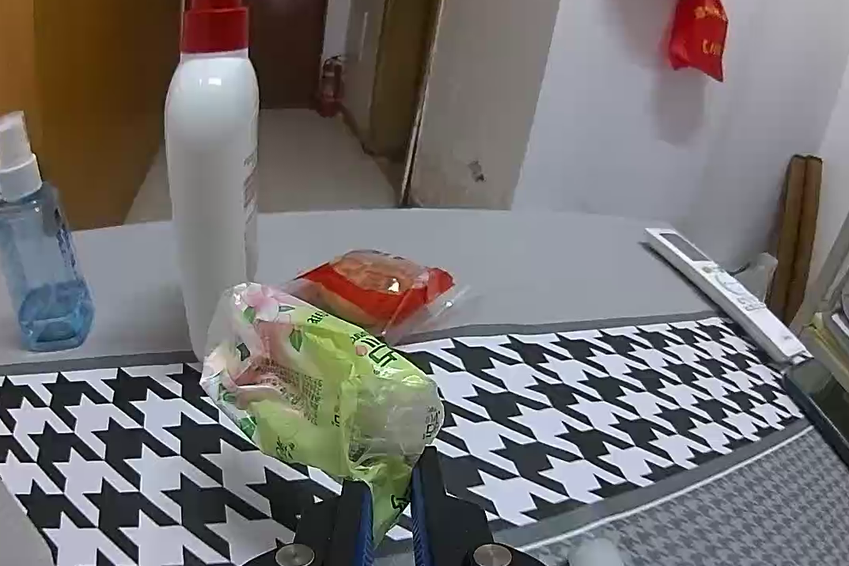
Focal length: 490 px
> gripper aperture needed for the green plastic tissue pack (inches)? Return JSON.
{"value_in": 1.6}
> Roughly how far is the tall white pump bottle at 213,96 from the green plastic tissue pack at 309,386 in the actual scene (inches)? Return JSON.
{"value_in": 4.8}
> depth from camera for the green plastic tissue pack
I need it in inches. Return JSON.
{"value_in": 4.7}
